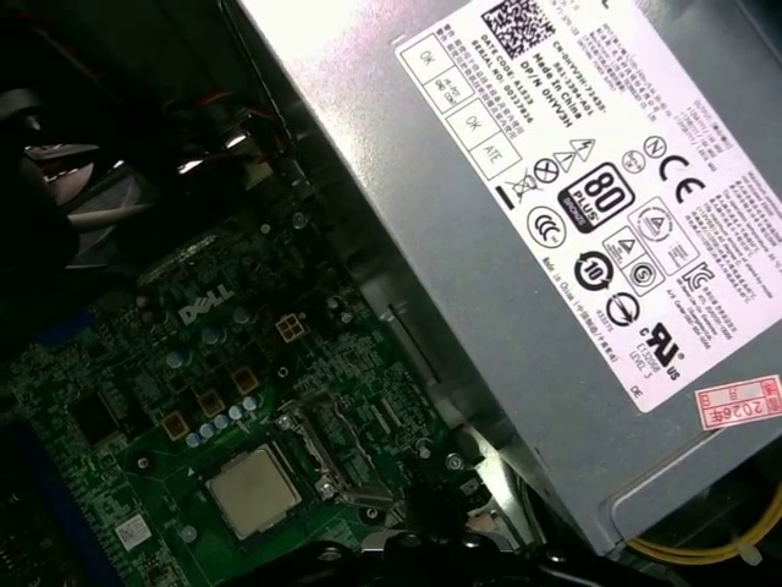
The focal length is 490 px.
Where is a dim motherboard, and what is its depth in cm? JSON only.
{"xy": [229, 415], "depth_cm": 21.8}
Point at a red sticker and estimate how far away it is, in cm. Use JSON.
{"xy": [753, 400], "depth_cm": 8.3}
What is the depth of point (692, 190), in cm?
8.6
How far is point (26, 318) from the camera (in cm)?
16.3
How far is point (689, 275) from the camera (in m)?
0.084
